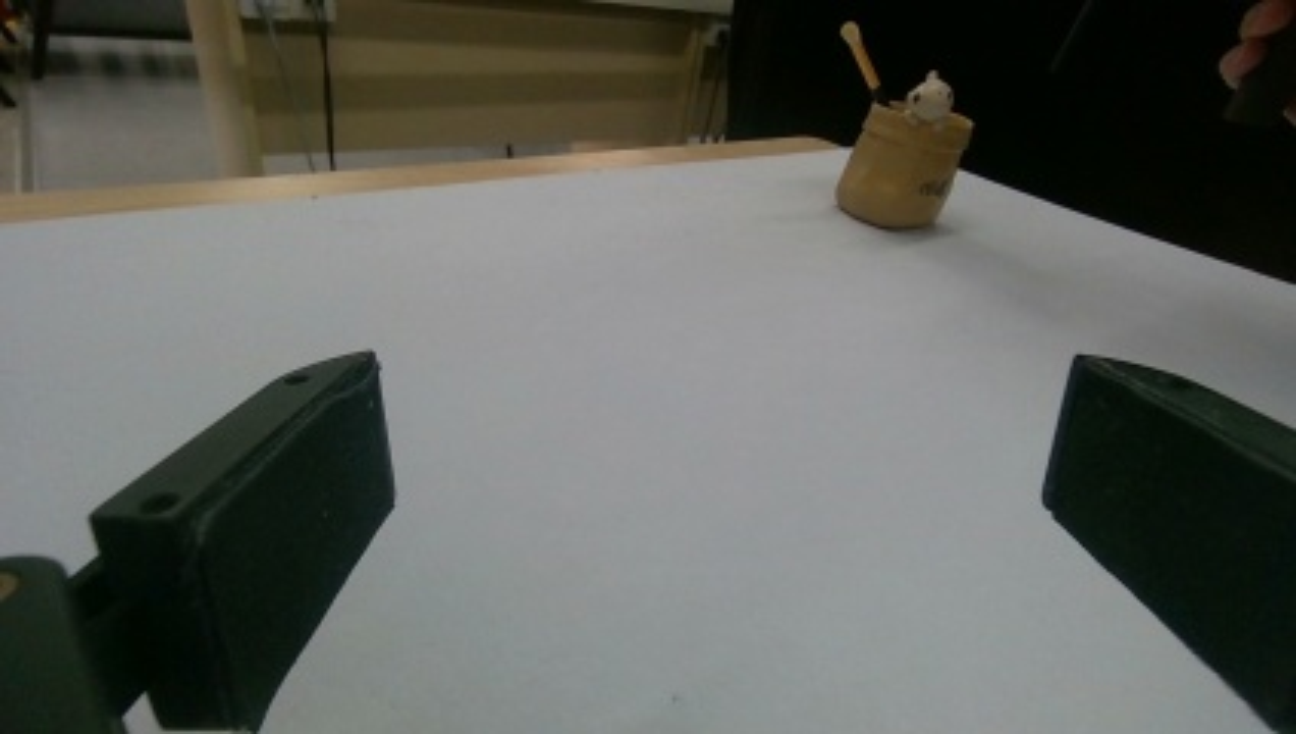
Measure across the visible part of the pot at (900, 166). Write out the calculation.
Real size ≈ 7.3 cm
Opposite edges: (862, 125), (969, 129)
Apparent size = √((969 - 862)² + (129 - 125)²) = 107 px
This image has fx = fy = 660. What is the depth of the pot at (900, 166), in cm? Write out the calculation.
Distance from the camera = focal length × real size / apparent size = 660 × 7.3 / 107 = 45.0 cm
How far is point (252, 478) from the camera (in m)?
0.062
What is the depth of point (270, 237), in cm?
33.1
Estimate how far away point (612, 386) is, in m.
0.266
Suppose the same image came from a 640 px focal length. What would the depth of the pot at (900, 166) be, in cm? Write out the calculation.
Distance from the camera = focal length × real size / apparent size = 640 × 7.3 / 107 = 43.7 cm
